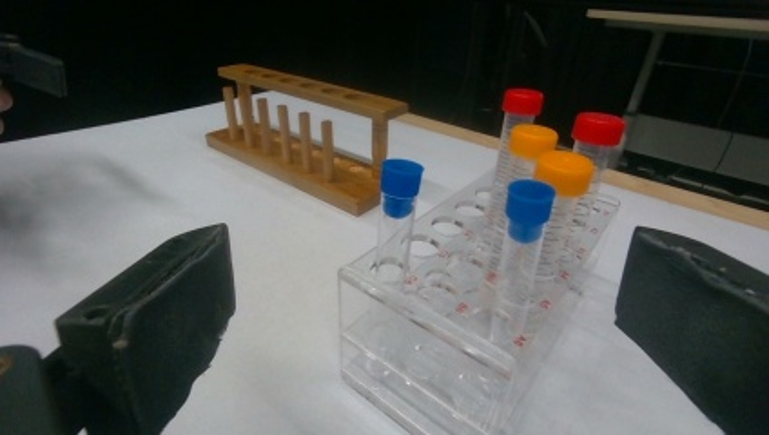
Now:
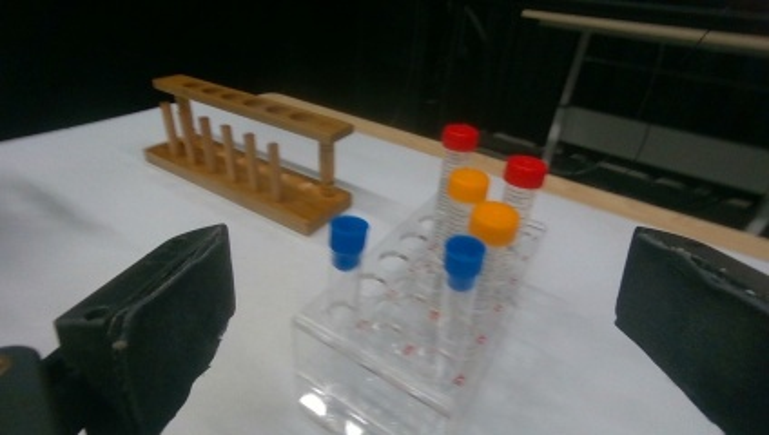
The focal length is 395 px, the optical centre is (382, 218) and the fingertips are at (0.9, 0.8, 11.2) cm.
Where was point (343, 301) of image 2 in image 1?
[393, 258]
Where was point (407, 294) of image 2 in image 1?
[462, 257]
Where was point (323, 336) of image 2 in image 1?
[370, 288]
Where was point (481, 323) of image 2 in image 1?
[545, 288]
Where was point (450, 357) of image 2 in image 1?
[510, 319]
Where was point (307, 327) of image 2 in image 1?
[353, 278]
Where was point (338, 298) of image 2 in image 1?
[387, 254]
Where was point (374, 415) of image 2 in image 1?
[423, 380]
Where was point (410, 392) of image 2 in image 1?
[464, 349]
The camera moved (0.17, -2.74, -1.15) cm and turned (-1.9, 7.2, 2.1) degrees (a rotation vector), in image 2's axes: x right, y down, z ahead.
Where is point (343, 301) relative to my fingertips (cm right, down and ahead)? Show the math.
In image 1: (393, 258)
Lens distortion: small
Corrected for the turn = (393, 258) rotated by (1.9, -7.2, -2.1) degrees = (345, 245)
Disparity in y = 245 - 301 = -56 px
Pixels from centre = 245 - 218 = 27 px
Depth = (focal length * move down - pixels from centre * move ahead) / disparity = (395 * (-2.74) - 27 * (-1.15)) / (-56) = (-1082.3 - (-31.05)) / (-56) = -1051.25 / (-56) = 18.8 cm
Right of the camera = (x - centre x) * depth / focal length = (343 - 382) * 18.8 / 395 = -1.9 cm
Down from the camera = (y - centre y) * depth / focal length = (301 - 218) * 18.8 / 395 = 4.0 cm
From the fingertips = (right, down, depth) - fingertips = (-1.9, 4.0, 18.8) - (0.9, 0.8, 11.2) = (-2.8, 3.2, 7.6) cm
Would the fingertips close on that exact spot? no
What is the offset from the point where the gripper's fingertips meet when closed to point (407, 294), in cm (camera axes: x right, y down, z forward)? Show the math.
In image 1: (462, 257)
Lens distortion: small
Corrected for the turn = (462, 257) rotated by (1.9, -7.2, -2.1) degrees = (412, 241)
Disparity in y = 241 - 294 = -53 px
Pixels from centre = 241 - 218 = 23 px
Depth = (focal length * move down - pixels from centre * move ahead) / disparity = (395 * (-2.74) - 23 * (-1.15)) / (-53) = (-1082.3 - (-26.45)) / (-53) = -1055.85 / (-53) = 19.9 cm
Right of the camera = (x - centre x) * depth / focal length = (407 - 382) * 19.9 / 395 = 1.3 cm
Down from the camera = (y - centre y) * depth / focal length = (294 - 218) * 19.9 / 395 = 3.8 cm
From the fingertips = (right, down, depth) - fingertips = (1.3, 3.8, 19.9) - (0.9, 0.8, 11.2) = (0.4, 3.0, 8.7) cm
Would the fingertips close on that exact spot? no
